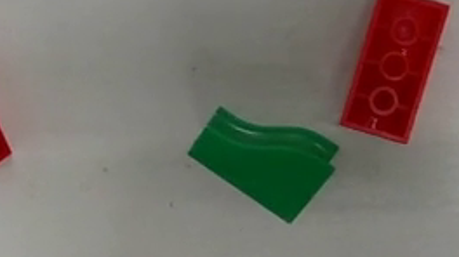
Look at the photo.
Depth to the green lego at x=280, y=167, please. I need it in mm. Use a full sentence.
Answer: From the lens, the green lego at x=280, y=167 is about 167 mm away.
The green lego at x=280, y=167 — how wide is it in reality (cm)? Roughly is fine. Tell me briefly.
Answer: The green lego at x=280, y=167 measures 2 cm across.
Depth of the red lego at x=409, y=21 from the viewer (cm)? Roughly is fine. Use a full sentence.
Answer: Along the camera's viewing axis, the red lego at x=409, y=21 is 15 cm out.
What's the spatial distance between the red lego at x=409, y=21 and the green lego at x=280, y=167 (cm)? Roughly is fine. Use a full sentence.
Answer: The estimated distance from the green lego at x=280, y=167 to the red lego at x=409, y=21 is 4 cm.
